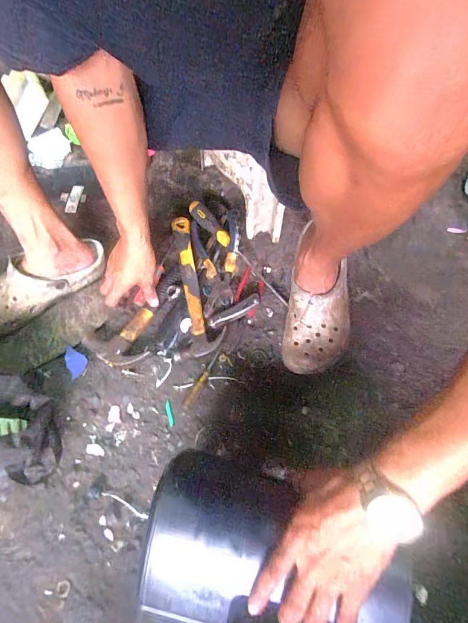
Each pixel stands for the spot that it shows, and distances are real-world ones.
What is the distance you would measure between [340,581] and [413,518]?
0.09m

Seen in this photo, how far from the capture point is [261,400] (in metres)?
0.58

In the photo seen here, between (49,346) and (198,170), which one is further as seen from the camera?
(198,170)

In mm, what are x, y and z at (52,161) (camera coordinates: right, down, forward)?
(-447, -370, 855)

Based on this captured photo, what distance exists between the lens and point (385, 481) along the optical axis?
299 millimetres

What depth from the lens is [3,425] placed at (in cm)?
51.0

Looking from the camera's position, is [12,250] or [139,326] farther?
[12,250]

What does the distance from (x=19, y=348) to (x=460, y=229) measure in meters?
0.84

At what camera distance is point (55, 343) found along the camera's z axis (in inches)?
25.07

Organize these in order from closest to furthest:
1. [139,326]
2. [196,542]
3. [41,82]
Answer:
1. [196,542]
2. [139,326]
3. [41,82]

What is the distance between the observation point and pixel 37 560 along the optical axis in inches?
19.65

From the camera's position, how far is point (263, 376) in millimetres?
601

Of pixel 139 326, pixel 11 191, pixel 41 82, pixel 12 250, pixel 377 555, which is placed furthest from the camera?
pixel 41 82

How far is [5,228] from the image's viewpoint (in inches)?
29.70

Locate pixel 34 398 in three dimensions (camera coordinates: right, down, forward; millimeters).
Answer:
(-292, 127, 508)

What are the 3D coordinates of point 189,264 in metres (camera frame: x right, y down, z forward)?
(-0.085, -0.090, 0.660)

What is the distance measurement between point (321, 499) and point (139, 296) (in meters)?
0.45

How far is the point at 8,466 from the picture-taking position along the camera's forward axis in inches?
18.40

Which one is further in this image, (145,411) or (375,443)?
(145,411)

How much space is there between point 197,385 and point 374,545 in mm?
344

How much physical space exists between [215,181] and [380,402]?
57.5 cm

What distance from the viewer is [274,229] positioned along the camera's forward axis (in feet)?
2.23

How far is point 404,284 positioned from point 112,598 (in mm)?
676
